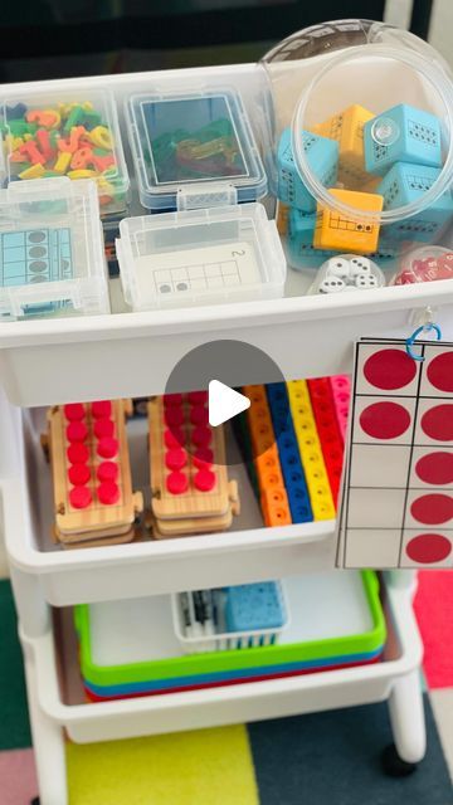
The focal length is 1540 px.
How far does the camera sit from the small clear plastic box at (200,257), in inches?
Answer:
48.5 in
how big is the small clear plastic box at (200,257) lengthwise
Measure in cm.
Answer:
12.9 cm
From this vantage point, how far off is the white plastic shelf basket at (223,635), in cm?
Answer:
148.1 cm
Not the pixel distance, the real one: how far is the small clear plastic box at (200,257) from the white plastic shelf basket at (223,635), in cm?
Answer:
42.2 cm
